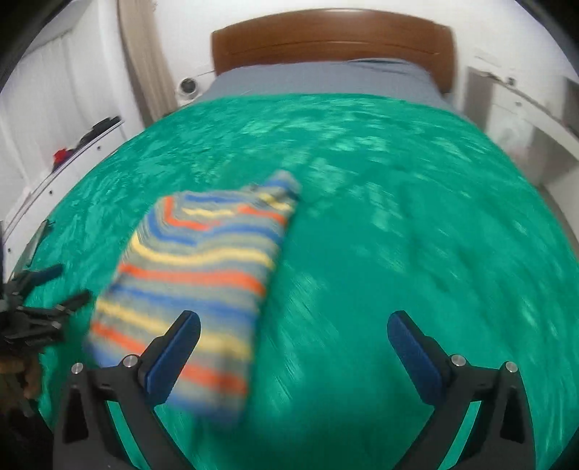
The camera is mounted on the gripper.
Query: What's the distance to pixel (312, 142) from the camera position (cm)? Digits only.
Result: 37.4
Query: Range to pixel (323, 359) (cm)? Digits only.
Result: 14.2
Query: Distance of pixel (229, 338) from the lens (cm)? Digits only.
Result: 13.8
Query: how far apart pixel (229, 338) and pixel (151, 309)
Give it in cm. Digits only.
Result: 8.4
Query: Please estimate how far pixel (320, 61) lies from pixel (323, 359). Give it in cm. Digits only.
Result: 162.1
Query: How far away from the viewer does pixel (115, 297) sit (cm)? Digits only.
Result: 16.9
Query: What is the depth value of pixel (170, 217) (cm)? Digits only.
Result: 24.1
Query: Check which of pixel (320, 61) and pixel (151, 309) is farther from the camera.
Result: pixel (320, 61)
